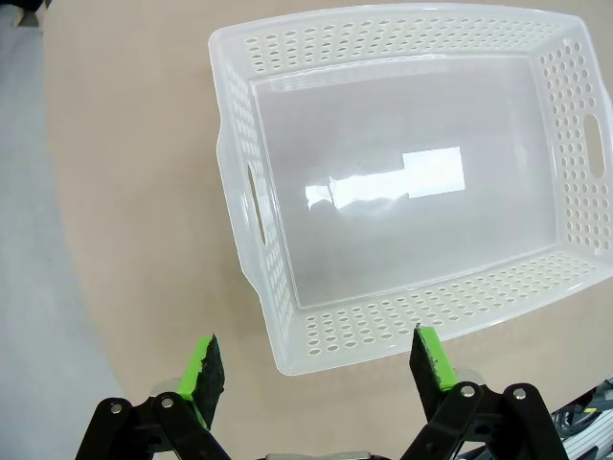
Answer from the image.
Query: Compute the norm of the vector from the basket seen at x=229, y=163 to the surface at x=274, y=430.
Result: roughly 25.0 centimeters
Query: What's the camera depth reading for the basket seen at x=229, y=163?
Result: roughly 18.6 centimeters
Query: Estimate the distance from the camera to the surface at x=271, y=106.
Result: roughly 25.0 centimeters
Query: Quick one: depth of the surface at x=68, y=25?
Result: roughly 23.1 centimeters
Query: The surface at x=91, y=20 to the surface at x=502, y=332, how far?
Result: roughly 48.4 centimeters
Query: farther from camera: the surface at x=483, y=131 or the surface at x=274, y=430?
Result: the surface at x=274, y=430
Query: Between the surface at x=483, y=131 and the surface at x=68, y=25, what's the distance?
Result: roughly 39.3 centimeters
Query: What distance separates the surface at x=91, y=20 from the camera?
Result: roughly 23.2 centimeters
